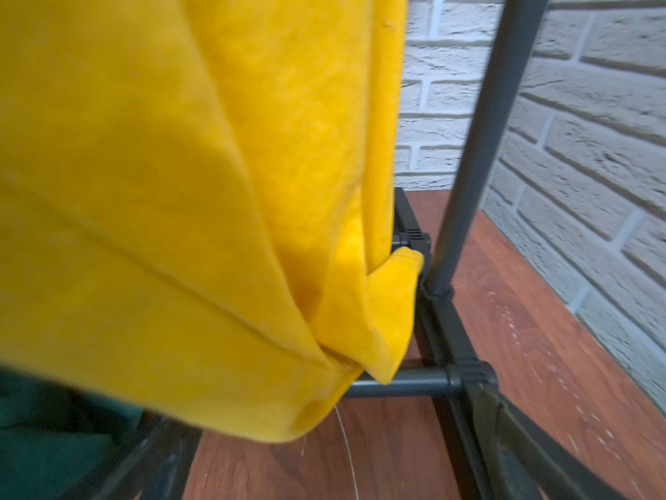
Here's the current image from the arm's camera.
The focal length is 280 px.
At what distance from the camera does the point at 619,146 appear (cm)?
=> Roughly 28.0 cm.
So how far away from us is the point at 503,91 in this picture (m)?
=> I'd say 0.164 m.
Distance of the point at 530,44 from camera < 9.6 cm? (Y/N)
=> N.
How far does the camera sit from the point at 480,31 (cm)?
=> Depth: 38.0 cm.
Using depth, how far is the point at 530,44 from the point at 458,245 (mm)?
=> Roughly 129 mm.
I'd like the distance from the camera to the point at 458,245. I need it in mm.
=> About 229 mm from the camera.
